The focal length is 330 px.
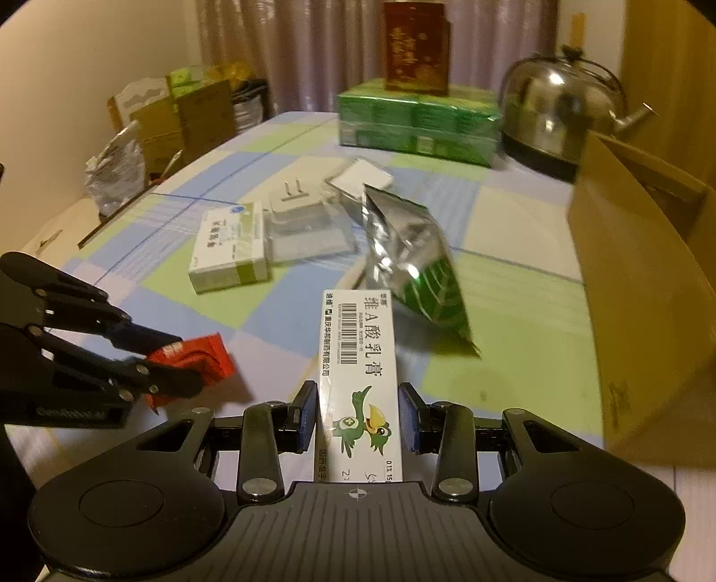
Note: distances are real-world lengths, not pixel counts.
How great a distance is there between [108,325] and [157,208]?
0.331 metres

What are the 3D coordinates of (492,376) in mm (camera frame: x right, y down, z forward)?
(95, 46, 218)

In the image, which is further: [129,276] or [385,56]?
[385,56]

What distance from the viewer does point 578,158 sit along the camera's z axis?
429 millimetres

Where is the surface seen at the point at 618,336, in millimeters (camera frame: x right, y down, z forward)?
(190, 19, 189)

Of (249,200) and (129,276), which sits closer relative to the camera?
(129,276)

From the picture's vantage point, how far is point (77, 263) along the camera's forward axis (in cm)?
33.2

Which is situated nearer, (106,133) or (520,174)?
(520,174)

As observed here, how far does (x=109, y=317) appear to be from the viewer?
0.535 ft

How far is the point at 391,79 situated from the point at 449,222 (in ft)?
1.020

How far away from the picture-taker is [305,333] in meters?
0.250

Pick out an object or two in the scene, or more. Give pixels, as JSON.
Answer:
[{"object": "plain brown corrugated cardboard box", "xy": [649, 287]}]

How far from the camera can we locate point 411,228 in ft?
0.883

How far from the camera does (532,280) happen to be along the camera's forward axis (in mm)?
288

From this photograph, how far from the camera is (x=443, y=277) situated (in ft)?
0.784

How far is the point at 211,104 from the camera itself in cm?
105.5

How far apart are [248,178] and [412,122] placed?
265mm

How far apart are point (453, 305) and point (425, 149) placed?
354 millimetres
